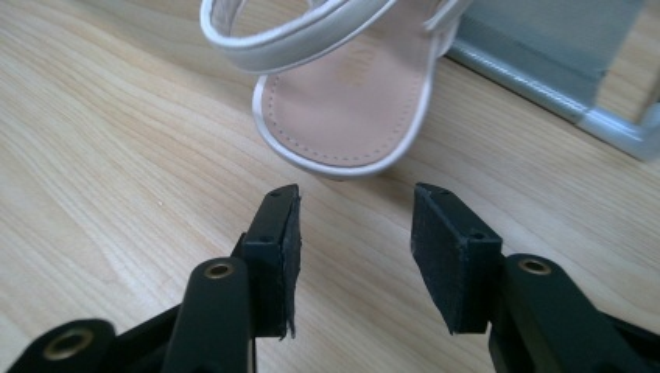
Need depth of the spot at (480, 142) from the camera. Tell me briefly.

The distance between the lens and the spot at (480, 142) is 16.5 cm.

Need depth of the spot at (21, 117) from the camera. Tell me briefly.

The distance between the lens and the spot at (21, 117) is 17.7 cm.

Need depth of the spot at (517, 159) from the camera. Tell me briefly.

The distance between the lens and the spot at (517, 159) is 16.1 cm.

